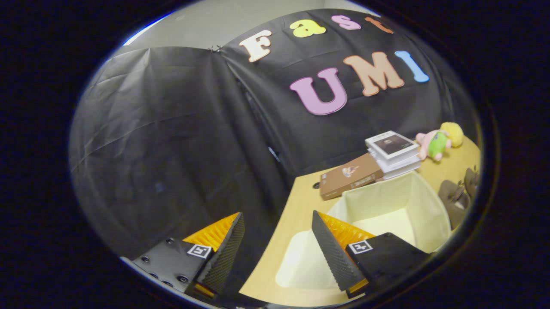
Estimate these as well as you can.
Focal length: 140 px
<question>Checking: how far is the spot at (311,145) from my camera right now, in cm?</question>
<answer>The depth is 93.0 centimetres.</answer>
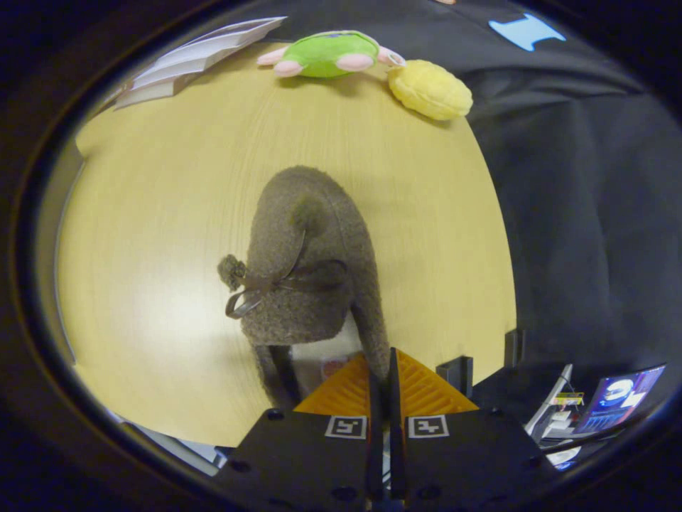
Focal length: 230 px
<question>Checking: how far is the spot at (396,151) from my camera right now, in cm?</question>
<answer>The depth is 27.8 centimetres.</answer>
